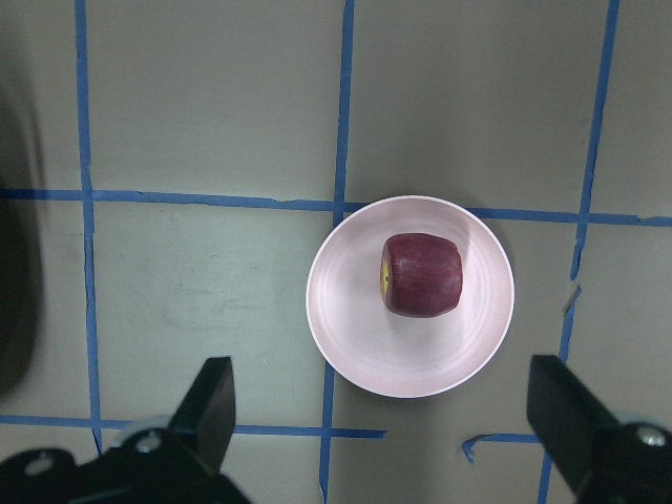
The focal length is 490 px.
### Tool tip moves 100 mm along its heading. Still short of the apple afterwards? (Y/N)
Y

### Work out how far the plate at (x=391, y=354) is from the camera's viewpoint. Give it in millimetres.
Measured from the camera, the plate is 490 mm away.

### How far do I need to slide sideways to line up with the plate, in millimetres?
Measured left/right from the fingertips, the plate sits 28 mm right.

### Is the apple positioned to the left or right of the gripper in this frame?
Aligning the TCP with the apple requires a shift to the right.

